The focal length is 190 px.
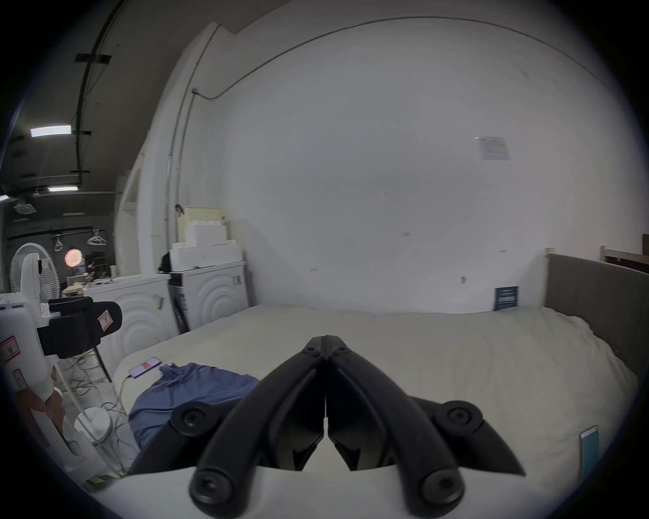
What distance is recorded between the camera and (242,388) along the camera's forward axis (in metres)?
0.473

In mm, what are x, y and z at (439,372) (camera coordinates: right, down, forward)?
(362, 354, 466)

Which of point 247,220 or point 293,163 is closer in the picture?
point 293,163

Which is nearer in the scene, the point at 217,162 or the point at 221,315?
the point at 221,315

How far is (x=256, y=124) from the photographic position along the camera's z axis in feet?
4.895

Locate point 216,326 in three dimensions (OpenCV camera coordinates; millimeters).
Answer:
(-633, 393, 966)

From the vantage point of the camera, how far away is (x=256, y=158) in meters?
1.515

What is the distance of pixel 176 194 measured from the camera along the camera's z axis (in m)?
1.619

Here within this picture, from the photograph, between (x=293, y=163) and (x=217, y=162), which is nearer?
(x=293, y=163)

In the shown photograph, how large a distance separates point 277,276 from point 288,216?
48.7cm

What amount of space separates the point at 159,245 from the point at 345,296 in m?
1.876

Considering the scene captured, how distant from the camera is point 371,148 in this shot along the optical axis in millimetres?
1087

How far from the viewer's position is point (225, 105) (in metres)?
1.697

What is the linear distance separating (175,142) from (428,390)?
2865 millimetres

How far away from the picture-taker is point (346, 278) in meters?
1.251

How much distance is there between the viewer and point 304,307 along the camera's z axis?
1.272m

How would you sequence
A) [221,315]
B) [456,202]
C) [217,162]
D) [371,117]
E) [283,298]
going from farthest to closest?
1. [217,162]
2. [283,298]
3. [221,315]
4. [371,117]
5. [456,202]

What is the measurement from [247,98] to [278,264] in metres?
1.911

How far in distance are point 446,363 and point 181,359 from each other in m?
1.033

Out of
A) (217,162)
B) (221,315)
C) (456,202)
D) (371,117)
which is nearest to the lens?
(456,202)

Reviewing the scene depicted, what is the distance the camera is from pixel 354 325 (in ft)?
3.072

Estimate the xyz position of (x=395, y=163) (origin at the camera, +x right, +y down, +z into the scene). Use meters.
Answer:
(0.439, -0.594, 1.036)

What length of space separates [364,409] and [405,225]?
3.716ft
